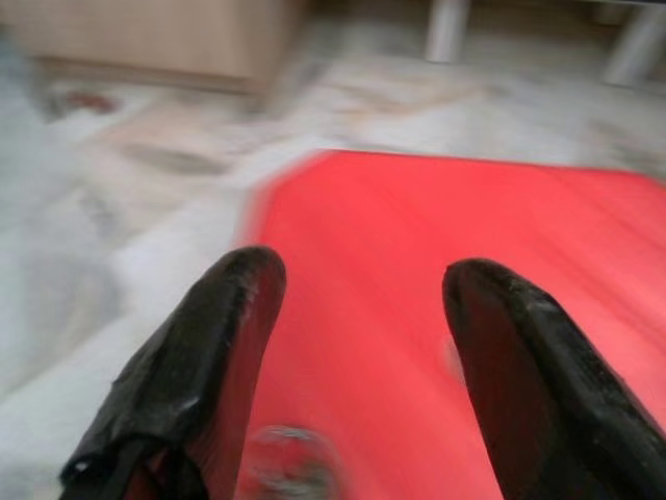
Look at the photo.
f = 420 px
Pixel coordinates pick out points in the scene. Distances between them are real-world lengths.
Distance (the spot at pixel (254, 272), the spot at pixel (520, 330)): 48 mm
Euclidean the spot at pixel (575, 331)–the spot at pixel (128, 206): 863 mm
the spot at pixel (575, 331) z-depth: 65 mm
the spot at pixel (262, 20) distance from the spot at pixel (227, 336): 923 mm
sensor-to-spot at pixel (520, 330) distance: 67 mm
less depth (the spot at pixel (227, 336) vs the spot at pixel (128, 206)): the spot at pixel (227, 336)
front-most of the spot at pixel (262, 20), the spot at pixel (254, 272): the spot at pixel (254, 272)
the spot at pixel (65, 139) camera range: 906 mm
